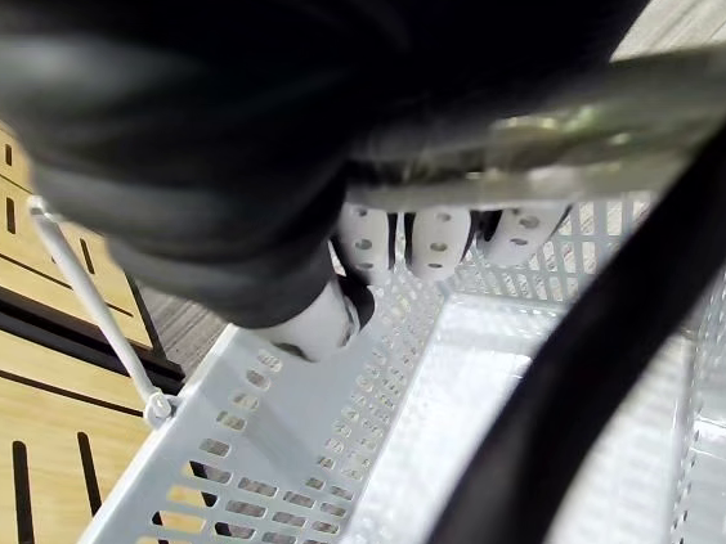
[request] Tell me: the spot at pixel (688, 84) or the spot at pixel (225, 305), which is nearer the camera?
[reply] Should be the spot at pixel (688, 84).
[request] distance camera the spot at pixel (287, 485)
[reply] 9.3 in from the camera.
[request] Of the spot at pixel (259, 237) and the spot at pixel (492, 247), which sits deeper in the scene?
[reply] Farther: the spot at pixel (492, 247)
